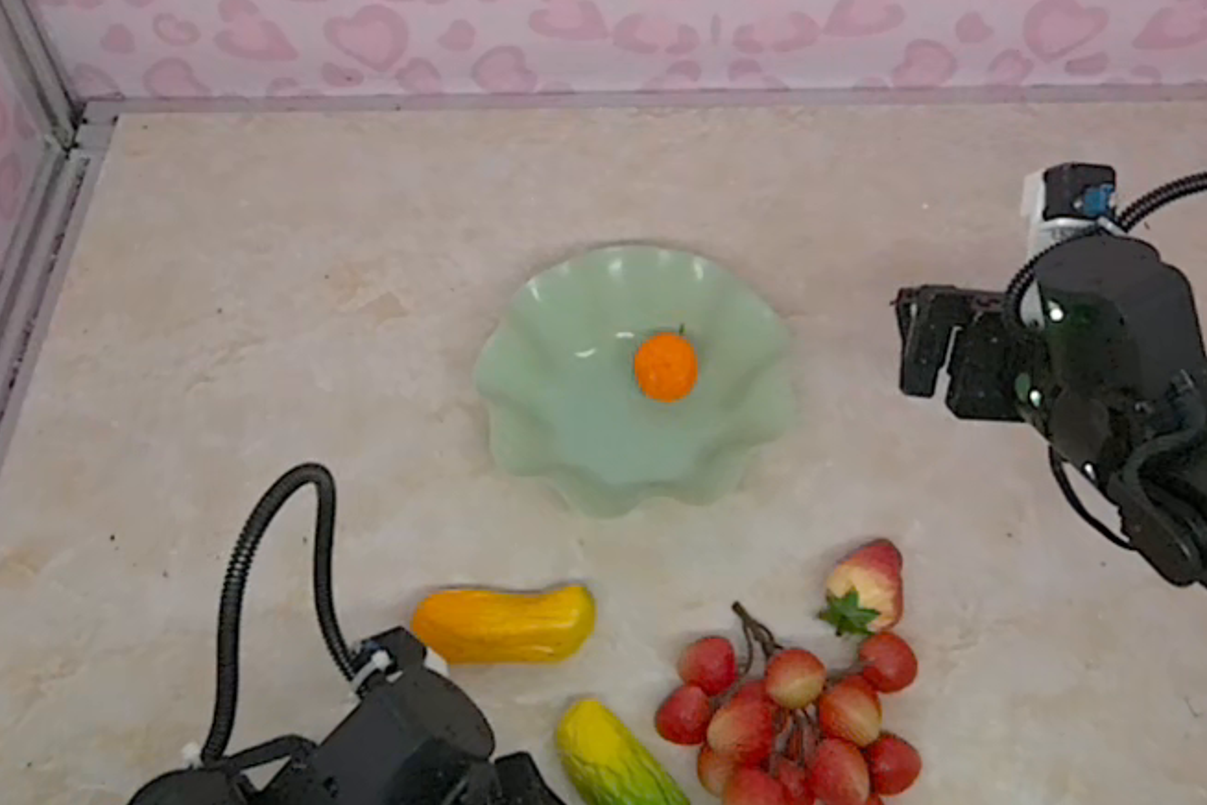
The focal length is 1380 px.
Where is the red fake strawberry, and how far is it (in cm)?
(864, 586), 89.0 cm
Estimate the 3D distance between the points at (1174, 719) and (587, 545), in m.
0.397
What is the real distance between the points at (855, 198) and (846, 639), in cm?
40.1
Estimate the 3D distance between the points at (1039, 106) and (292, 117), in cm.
67.3
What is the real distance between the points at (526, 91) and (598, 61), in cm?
7.7
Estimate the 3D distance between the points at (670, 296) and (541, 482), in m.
0.168
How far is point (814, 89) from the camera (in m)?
1.255
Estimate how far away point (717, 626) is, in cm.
92.7
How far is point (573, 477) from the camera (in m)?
0.987
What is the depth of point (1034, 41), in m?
1.232
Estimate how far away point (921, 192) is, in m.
1.165
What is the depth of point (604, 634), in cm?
91.8
